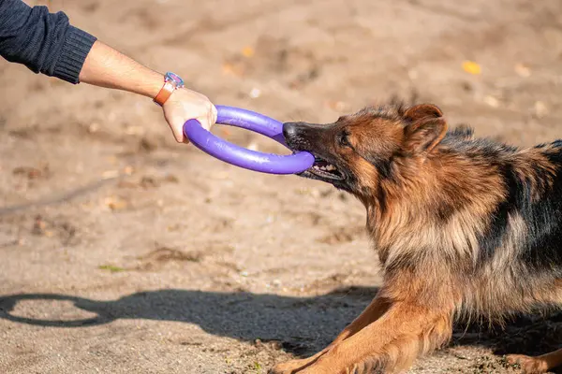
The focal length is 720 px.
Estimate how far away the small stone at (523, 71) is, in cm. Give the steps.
Edges: (514, 66), (530, 75)
Physical span ≈ 29.4 cm
Apparent span = √((530 − 514)² + (75 − 66)²) = 18 px
Distance from the camera = focal length × physical span / apparent span = 720 × 29.4 / 18 = 1176.0 cm
